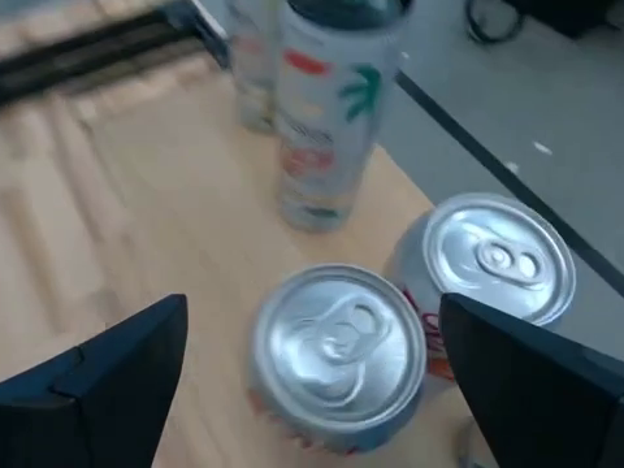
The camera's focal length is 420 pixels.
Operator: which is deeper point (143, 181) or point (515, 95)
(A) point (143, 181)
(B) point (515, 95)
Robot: (B)
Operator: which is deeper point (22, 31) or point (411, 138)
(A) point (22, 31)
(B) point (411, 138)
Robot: (B)
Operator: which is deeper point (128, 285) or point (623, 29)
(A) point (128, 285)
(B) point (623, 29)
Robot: (B)
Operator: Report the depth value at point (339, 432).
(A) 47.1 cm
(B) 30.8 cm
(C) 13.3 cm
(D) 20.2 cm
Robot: (C)
